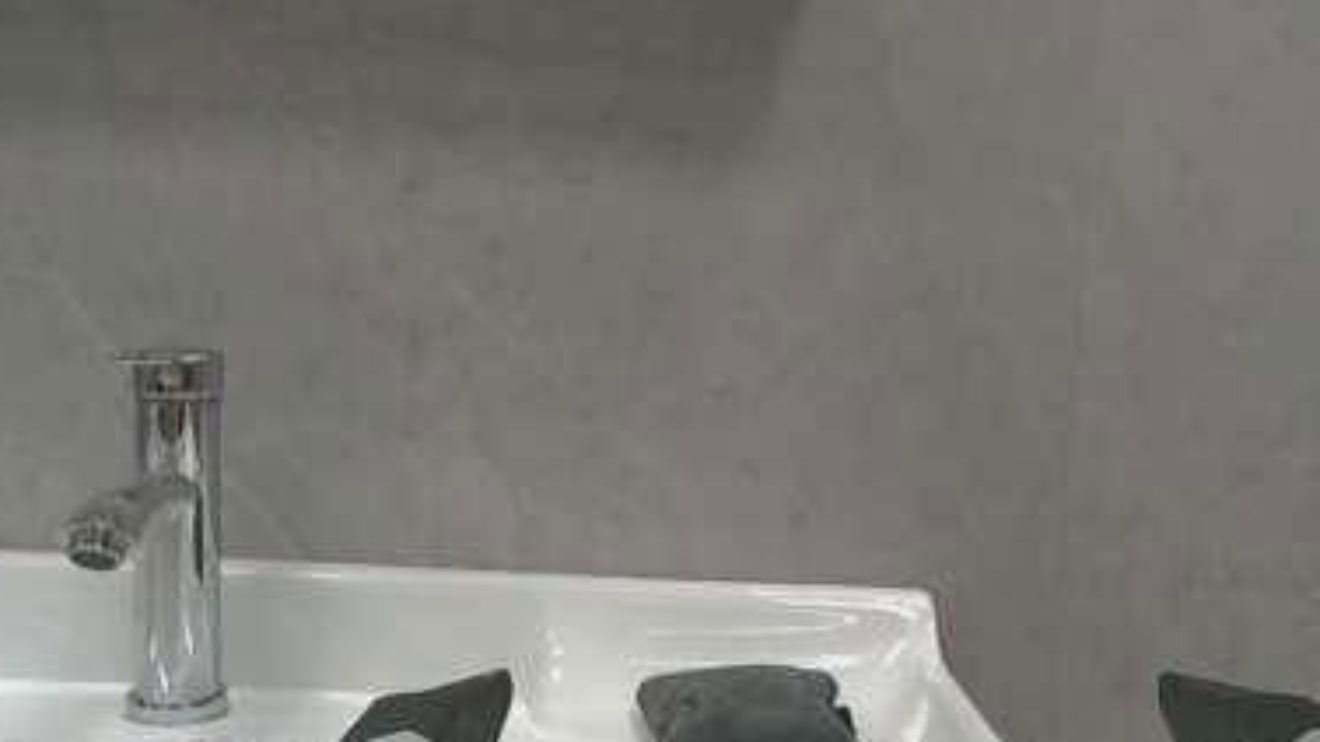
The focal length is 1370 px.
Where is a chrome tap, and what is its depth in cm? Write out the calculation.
Position in the image: (169, 376)
Edges: (140, 355), (144, 722)
Apparent span = sqrt((144 - 140)^2 + (722 - 355)^2) = 367 px
Actual span ≈ 18.8 cm
Distance = focal length * actual span / apparent span = 1370 * 18.8 / 367 = 70.2 cm
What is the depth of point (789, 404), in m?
0.774
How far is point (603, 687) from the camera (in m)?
0.725
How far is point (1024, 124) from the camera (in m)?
0.775
